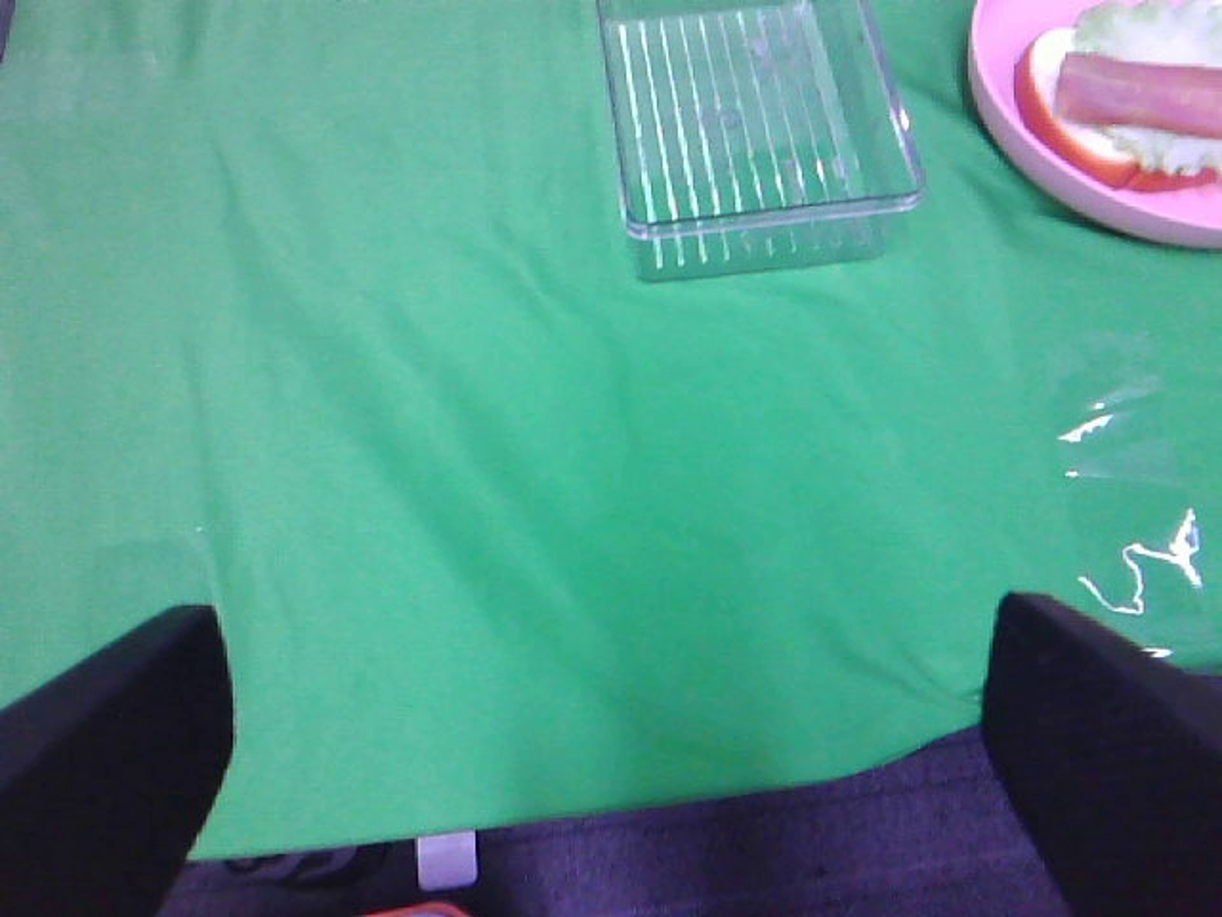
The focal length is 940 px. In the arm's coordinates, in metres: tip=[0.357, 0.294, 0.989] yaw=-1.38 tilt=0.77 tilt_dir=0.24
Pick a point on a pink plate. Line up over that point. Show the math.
Pink plate: pixel (1180, 218)
Spot straight below the gripper: (618, 769)
Gap right in the image ≈ 0.249 m
Gap up in the image ≈ 0.234 m
Image right, in the arm's axes = (cos(yaw), sin(yaw)) = (cos(-1.38), sin(-1.38)) = (0.190, -0.982)
Image up, in the arm's axes = (-sin(yaw), cos(yaw)) = (0.982, 0.190)
Move = gap right · image right + gap up · image up = 0.249 · (0.190, -0.982) + 0.234 · (0.982, 0.190) = (0.277, -0.200) m
Target = tip + move = (0.357, 0.294) + (0.277, -0.200) = (0.634, 0.094) m
Distance to move = √(0.277² + (-0.200)²) = 0.342 m
Lined up before the move (within 0.02 m)? 0.342 ≥ 0.02, so no
